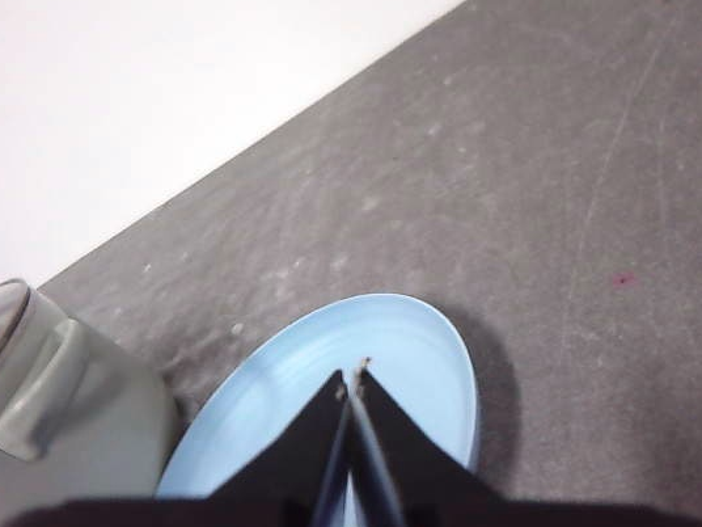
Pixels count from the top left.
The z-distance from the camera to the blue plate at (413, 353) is 31 cm.
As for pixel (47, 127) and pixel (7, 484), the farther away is pixel (47, 127).
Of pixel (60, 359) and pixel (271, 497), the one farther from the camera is pixel (60, 359).
